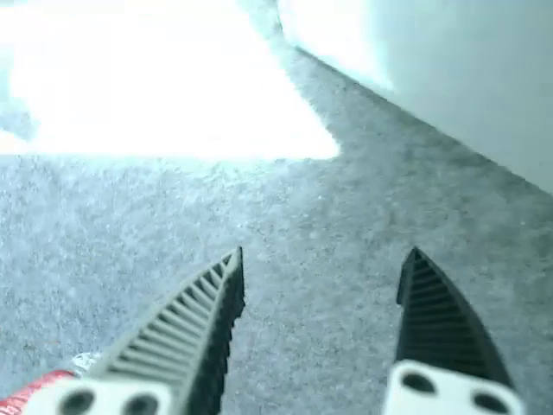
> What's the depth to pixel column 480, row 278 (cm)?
22.1 cm.
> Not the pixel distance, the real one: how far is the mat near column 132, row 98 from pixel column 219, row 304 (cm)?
22.2 cm.
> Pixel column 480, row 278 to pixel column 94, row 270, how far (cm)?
26.9 cm.
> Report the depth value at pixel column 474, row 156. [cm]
21.3 cm.
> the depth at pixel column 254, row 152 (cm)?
25.5 cm.
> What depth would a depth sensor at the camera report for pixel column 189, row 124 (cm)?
26.7 cm.
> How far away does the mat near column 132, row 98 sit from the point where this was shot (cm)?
27.8 cm.
